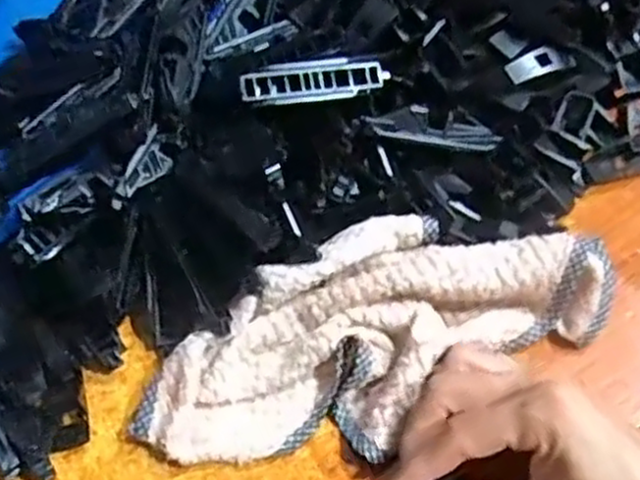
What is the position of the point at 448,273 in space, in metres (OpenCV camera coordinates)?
(0.060, 0.016, 0.349)

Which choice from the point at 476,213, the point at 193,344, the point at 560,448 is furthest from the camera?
the point at 476,213

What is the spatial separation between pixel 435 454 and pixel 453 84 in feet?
0.654

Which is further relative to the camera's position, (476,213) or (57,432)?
(476,213)

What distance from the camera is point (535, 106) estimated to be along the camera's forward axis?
39.9 centimetres

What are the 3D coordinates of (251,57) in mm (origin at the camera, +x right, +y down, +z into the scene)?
(-36, -97, 393)

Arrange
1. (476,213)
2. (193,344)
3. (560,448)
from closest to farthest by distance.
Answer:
(560,448) → (193,344) → (476,213)

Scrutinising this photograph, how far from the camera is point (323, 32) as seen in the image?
38.8 cm

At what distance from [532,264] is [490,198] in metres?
0.055

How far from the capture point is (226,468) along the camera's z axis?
342mm

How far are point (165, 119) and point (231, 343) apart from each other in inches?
4.65

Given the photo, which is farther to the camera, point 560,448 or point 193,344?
point 193,344

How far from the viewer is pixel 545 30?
16.18 inches

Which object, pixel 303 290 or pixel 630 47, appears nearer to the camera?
pixel 303 290

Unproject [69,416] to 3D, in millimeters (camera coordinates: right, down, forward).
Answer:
(-121, 85, 354)

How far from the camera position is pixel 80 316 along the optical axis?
0.366 metres

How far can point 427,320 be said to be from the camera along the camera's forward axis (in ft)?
1.141

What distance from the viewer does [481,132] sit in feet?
1.258

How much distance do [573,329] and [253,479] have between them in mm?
165

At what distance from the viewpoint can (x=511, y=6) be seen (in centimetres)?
41.3

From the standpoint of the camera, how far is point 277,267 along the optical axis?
357 mm

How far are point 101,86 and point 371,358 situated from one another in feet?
0.643

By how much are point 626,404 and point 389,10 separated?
0.228 metres
